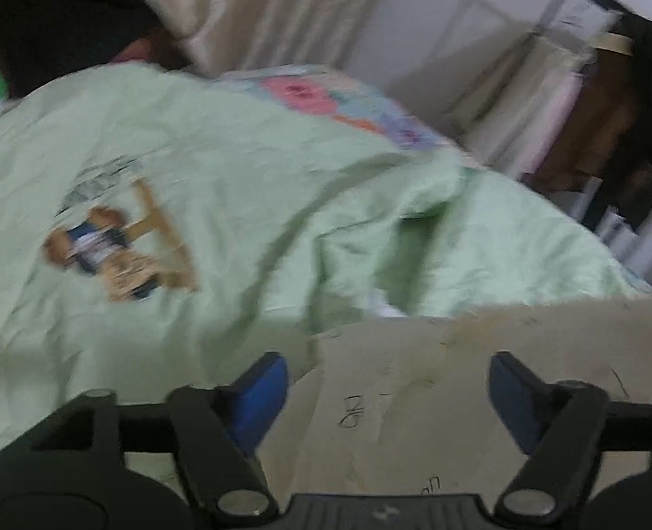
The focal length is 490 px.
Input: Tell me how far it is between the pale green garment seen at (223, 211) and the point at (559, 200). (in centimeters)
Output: 112.5
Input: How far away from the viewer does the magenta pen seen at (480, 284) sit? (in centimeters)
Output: No magenta pen in this image
